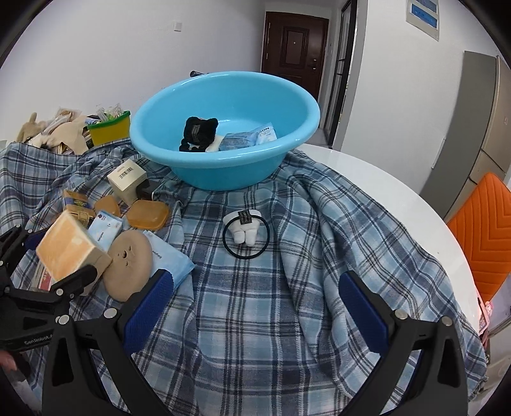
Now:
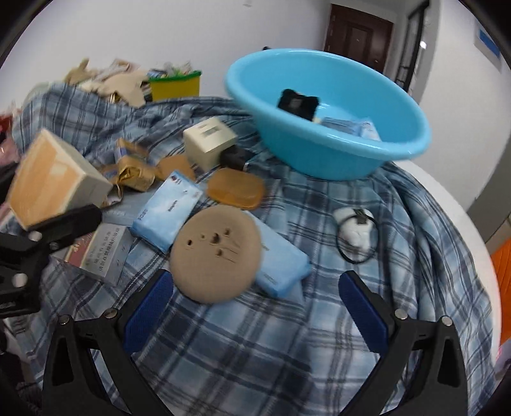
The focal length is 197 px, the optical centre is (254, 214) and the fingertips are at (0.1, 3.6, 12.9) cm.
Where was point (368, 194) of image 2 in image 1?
[262, 194]
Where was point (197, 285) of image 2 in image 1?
[117, 290]
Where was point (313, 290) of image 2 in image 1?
[202, 285]
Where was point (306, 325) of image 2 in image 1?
[193, 312]
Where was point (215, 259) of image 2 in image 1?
[125, 269]
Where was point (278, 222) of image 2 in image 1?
[175, 235]
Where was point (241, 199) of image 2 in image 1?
[149, 223]
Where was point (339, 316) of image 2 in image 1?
[229, 305]
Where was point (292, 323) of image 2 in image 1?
[184, 311]
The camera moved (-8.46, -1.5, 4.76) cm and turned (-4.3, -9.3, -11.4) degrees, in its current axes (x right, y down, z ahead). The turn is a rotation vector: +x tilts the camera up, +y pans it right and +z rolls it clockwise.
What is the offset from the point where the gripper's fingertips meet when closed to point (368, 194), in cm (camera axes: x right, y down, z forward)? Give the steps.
Same point in image 1: (262, 194)
Lens distortion: too large to triangulate
Depth by eye ~ 22.3 cm
Right of the camera ~ 14.8 cm
Down from the camera ~ -2.7 cm
Offset = (right, down, depth) - fingertips = (14.8, -2.7, 22.3) - (0.1, 3.6, 12.9) = (14.7, -6.3, 9.4) cm
Between the fingers? no
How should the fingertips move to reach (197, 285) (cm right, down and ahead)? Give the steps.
Same point in image 1: (117, 290)
Lens distortion: too large to triangulate
Depth by eye ~ 13.5 cm
Right of the camera ~ -4.3 cm
Down from the camera ~ 5.3 cm
Offset = (right, down, depth) - fingertips = (-4.3, 5.3, 13.5) - (0.1, 3.6, 12.9) = (-4.4, 1.7, 0.6) cm
Between the fingers? maybe
